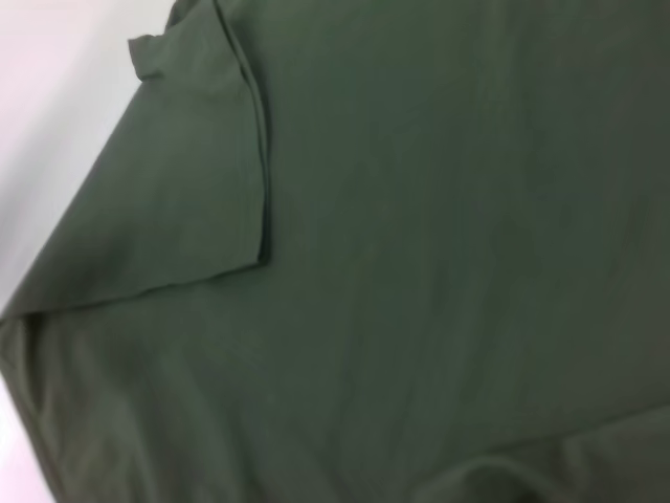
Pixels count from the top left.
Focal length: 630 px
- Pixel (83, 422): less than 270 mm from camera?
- No.
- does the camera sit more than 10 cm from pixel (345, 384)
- Yes.
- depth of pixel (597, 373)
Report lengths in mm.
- Approx. 255 mm.
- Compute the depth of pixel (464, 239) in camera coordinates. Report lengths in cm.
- Approx. 30.1 cm.
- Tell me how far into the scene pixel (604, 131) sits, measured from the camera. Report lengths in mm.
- Approx. 286 mm.
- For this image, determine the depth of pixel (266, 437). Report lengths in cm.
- Approx. 31.4 cm.
